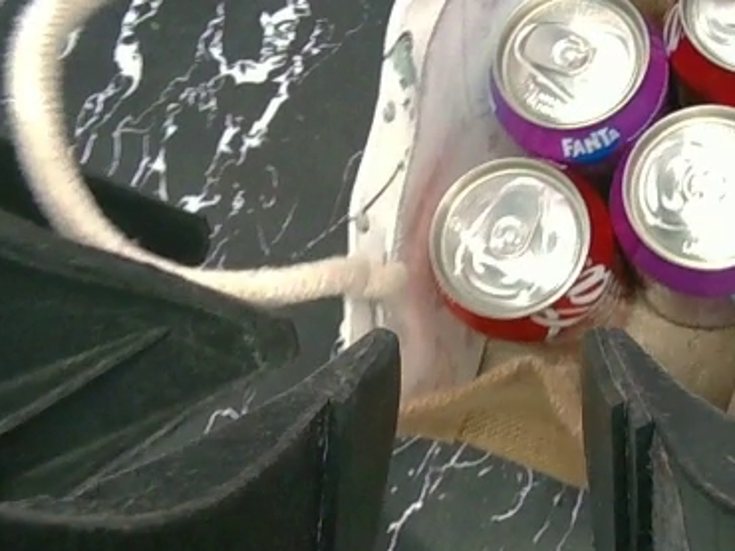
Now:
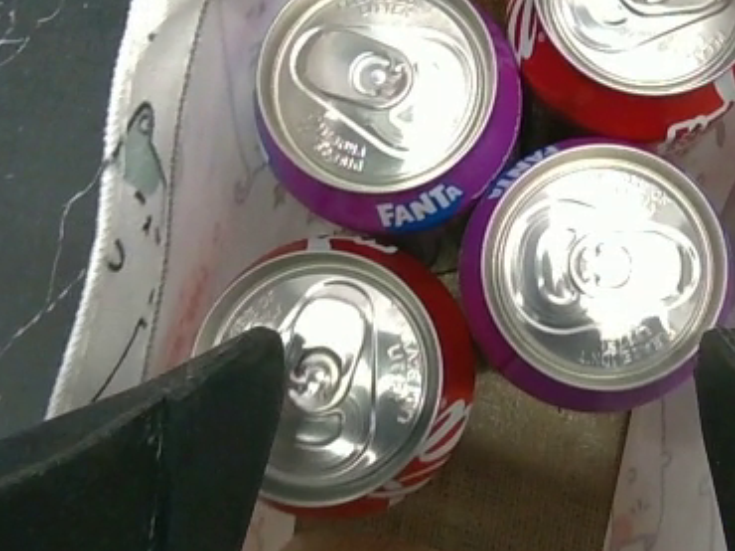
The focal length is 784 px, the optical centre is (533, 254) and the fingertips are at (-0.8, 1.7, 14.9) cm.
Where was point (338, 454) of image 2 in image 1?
[513, 288]
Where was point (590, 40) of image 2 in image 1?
[717, 37]
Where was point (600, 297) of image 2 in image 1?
[702, 205]
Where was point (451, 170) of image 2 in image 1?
[612, 116]
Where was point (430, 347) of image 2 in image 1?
[582, 224]
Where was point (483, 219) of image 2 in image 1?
[628, 152]
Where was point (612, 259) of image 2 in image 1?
[714, 182]
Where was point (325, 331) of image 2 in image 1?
[516, 209]
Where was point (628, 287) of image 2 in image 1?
[724, 201]
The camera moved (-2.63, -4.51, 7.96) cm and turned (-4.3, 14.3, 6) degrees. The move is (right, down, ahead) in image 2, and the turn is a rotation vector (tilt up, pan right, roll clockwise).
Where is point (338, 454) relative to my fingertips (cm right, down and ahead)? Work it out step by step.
Match in image 1: (513, 288)
Lens distortion: small
Corrected for the turn = (513, 288) rotated by (4.3, -14.3, -6) degrees = (313, 242)
Disparity in y = 242 - 454 = -212 px
Pixels from centre = 242 - 254 = -12 px
Depth = (focal length * move down - pixels from centre * move ahead) / disparity = (784 * (-4.51) - (-12) * 7.96) / (-212) = (-3535.84 - (-95.52)) / (-212) = -3440.32 / (-212) = 16.2 cm
Right of the camera = (x - centre x) * depth / focal length = (338 - 533) * 16.2 / 784 = -4.0 cm
Down from the camera = (y - centre y) * depth / focal length = (454 - 254) * 16.2 / 784 = 4.1 cm
From the fingertips = (right, down, depth) - fingertips = (-4.0, 4.1, 16.2) - (-0.8, 1.7, 14.9) = (-3.2, 2.4, 1.3) cm
Is that point where the fingertips would close? no
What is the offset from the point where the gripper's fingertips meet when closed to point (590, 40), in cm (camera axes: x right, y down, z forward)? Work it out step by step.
Match in image 1: (717, 37)
Lens distortion: small
Corrected for the turn = (717, 37) rotated by (4.3, -14.3, -6) degrees = (494, -30)
Disparity in x = 494 - 590 = -96 px
Pixels from centre = 494 - 533 = -39 px
Depth = (focal length * move right - pixels from centre * move ahead) / disparity = (784 * (-2.63) - (-39) * 7.96) / (-96) = (-2061.92 - (-310.44)) / (-96) = -1751.48 / (-96) = 18.2 cm
Right of the camera = (x - centre x) * depth / focal length = (590 - 533) * 18.2 / 784 = 1.3 cm
Down from the camera = (y - centre y) * depth / focal length = (40 - 254) * 18.2 / 784 = -5.0 cm
From the fingertips = (right, down, depth) - fingertips = (1.3, -5.0, 18.2) - (-0.8, 1.7, 14.9) = (2.1, -6.7, 3.3) cm
Is that point where the fingertips would close? no
